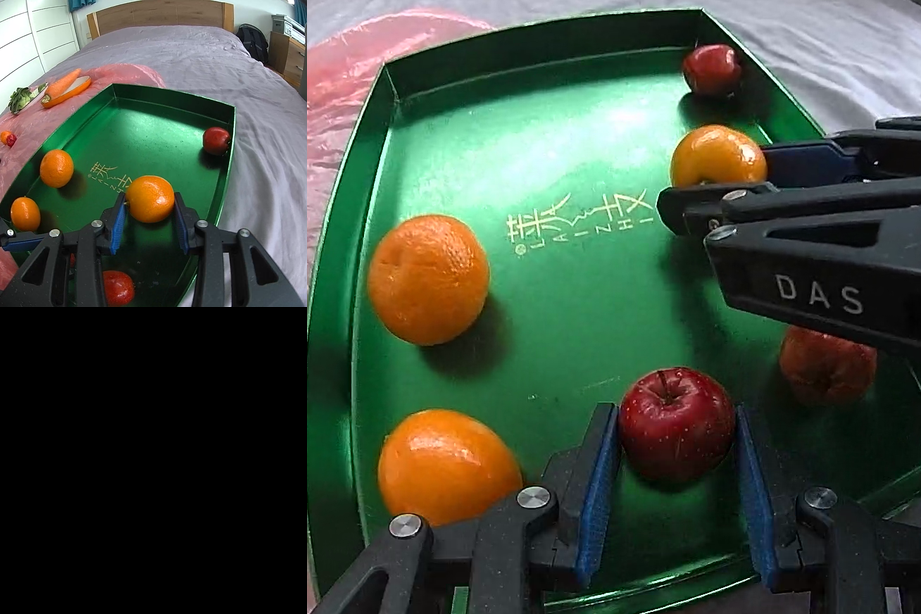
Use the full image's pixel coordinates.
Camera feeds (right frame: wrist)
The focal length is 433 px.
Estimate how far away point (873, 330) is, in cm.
7.2
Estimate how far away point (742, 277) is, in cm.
9.2
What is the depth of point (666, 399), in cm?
11.0
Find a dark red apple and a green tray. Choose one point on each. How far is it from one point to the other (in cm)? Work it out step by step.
Dark red apple: at (676, 422), depth ≈ 10.3 cm
Green tray: at (341, 222), depth ≈ 14.3 cm
Offset across the image ≈ 15.6 cm
Depth offset = 14.3 − 10.3 = 4.0 cm
Straight-line distance = √(offset across the image² + depth offset²) = √(15.6² + 4.0²) = 16.1 cm
